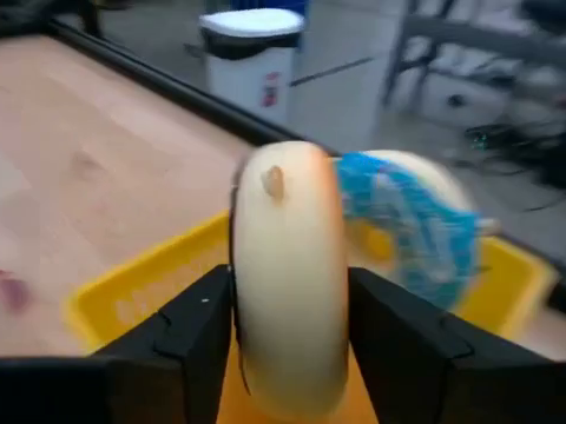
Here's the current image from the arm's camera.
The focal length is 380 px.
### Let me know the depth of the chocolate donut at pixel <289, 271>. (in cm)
8.7 cm

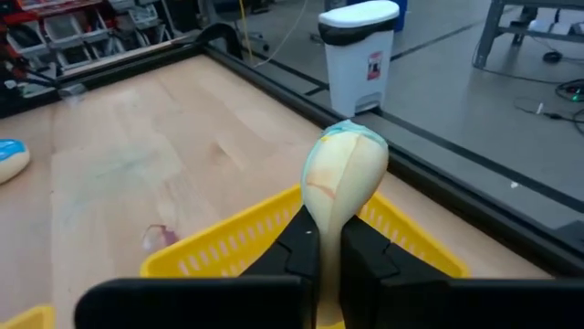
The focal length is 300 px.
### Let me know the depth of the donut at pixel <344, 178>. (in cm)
9.4 cm

